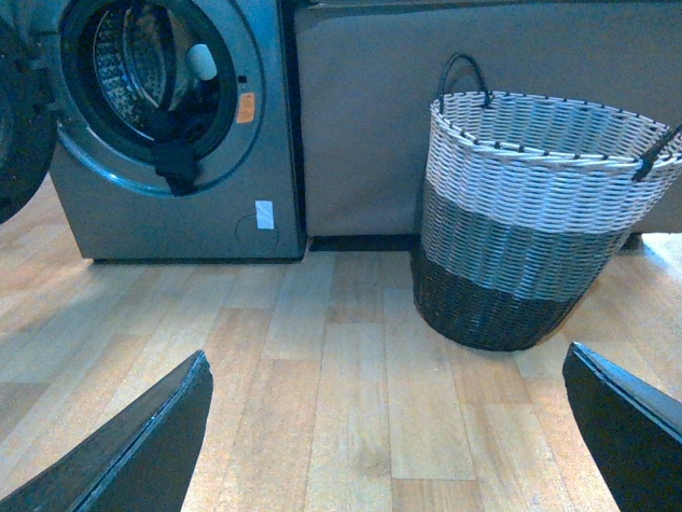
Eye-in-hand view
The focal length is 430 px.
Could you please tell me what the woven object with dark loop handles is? A basket
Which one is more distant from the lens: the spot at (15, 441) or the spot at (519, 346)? I'd go with the spot at (519, 346).
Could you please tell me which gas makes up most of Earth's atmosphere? Nitrogen
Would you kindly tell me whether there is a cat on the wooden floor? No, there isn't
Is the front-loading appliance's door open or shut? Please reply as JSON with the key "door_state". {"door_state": "open"}
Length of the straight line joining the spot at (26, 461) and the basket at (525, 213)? It comes to 88.0 centimetres.
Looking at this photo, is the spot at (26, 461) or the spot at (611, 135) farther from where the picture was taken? The spot at (611, 135) is deeper.
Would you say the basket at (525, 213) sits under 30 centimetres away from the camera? No.
